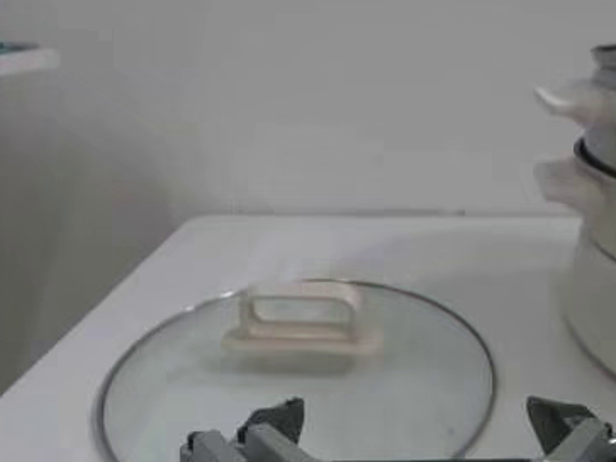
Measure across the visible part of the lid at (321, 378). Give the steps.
Real span ≈ 28.3 cm
Opposite edges: (95, 421), (485, 347)
Span in the image = √((485 - 95)² + (421 - 347)²) = 397 px
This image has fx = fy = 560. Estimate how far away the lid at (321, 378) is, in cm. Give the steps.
Depth = focal length × real span / span in the image = 560 × 28.3 / 397 = 39.9 cm
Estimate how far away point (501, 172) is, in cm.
70.5
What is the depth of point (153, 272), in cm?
58.2
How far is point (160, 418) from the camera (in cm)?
37.0
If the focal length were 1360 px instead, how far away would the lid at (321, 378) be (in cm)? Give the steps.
Depth = focal length × real span / span in the image = 1360 × 28.3 / 397 = 96.9 cm
